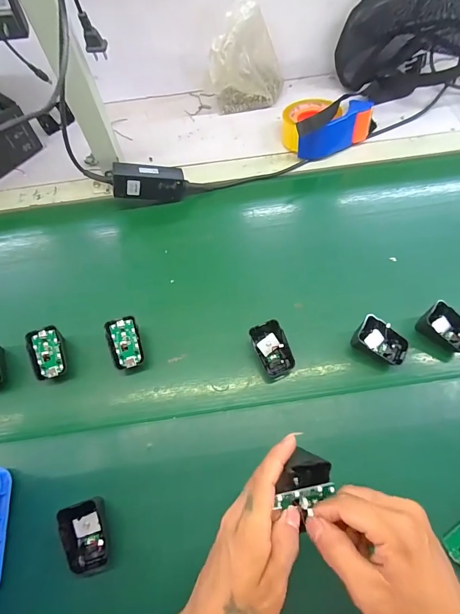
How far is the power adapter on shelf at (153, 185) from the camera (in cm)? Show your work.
Endpoints: (112, 180), (185, 186)
Actual size ≈ 12.3 cm
Apparent size = √((185 − 112)² + (186 − 180)²) = 73 px
Focal length ≈ 340 px
Distance = focal length × actual size / apparent size = 340 × 12.3 / 73 = 57.3 cm
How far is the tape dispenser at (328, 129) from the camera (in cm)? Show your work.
Endpoints: (282, 140), (376, 125)
Actual size ≈ 17.4 cm
Apparent size = √((376 − 282)² + (140 − 125)²) = 95 px
Distance = focal length × actual size / apparent size = 340 × 17.4 / 95 = 62.3 cm
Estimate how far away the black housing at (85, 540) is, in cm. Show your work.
Endpoints: (78, 503), (89, 573)
Actual size ≈ 7.7 cm
Apparent size = √((89 − 78)² + (573 − 503)²) = 71 px
Distance = focal length × actual size / apparent size = 340 × 7.7 / 71 = 36.9 cm
